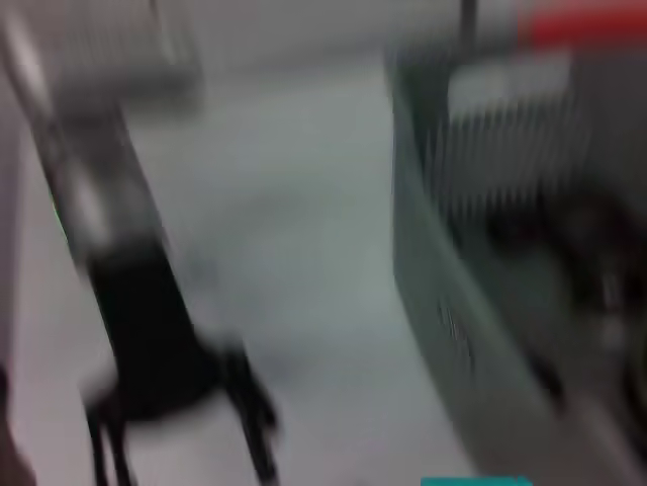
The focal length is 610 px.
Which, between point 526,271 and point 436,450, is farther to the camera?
point 526,271

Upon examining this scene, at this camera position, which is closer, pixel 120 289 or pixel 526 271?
pixel 120 289

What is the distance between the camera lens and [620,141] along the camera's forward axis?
0.571 meters

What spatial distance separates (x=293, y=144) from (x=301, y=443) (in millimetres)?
327

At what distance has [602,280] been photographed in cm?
50.6

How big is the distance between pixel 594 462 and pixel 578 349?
209 mm

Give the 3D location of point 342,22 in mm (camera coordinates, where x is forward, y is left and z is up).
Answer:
(795, -16, 288)

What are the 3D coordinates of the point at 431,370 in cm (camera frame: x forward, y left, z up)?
(48.9, -8.1, -9.9)

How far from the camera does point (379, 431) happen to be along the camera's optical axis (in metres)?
0.464

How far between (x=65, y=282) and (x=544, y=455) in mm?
431

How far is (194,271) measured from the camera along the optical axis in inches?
22.18

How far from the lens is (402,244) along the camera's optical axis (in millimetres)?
494

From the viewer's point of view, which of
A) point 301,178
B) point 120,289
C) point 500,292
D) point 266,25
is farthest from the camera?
point 266,25

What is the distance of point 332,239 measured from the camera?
58.0 centimetres

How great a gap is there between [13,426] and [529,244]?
454 mm

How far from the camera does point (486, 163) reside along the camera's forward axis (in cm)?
56.0

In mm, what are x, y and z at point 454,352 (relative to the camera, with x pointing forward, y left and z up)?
(427, -87, -74)

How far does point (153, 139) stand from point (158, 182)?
6.8 centimetres

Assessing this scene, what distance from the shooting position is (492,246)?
560 mm

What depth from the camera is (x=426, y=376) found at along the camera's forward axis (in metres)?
0.491

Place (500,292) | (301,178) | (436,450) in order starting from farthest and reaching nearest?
(301,178) → (500,292) → (436,450)

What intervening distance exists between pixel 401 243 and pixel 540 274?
134mm
